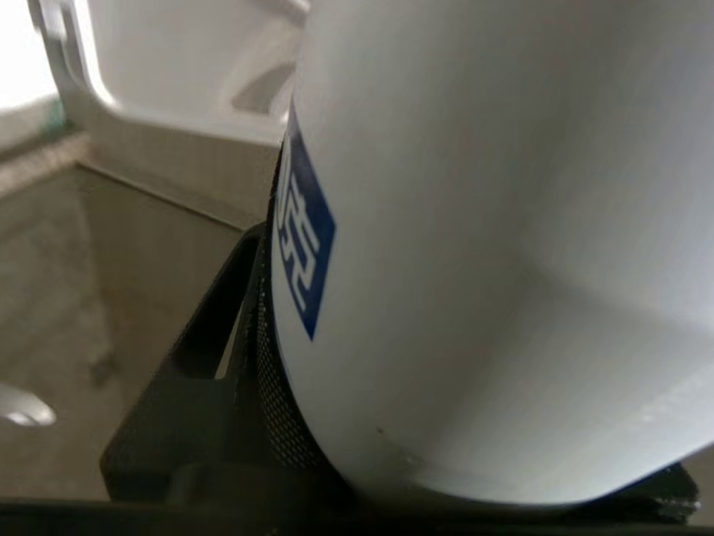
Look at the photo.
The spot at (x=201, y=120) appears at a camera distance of 0.314 m.
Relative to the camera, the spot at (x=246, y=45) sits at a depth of 0.277 m.
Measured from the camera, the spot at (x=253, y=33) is 0.271 m away.
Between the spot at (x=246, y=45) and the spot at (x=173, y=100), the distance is 0.066 m.
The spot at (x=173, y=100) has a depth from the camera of 0.306 m.
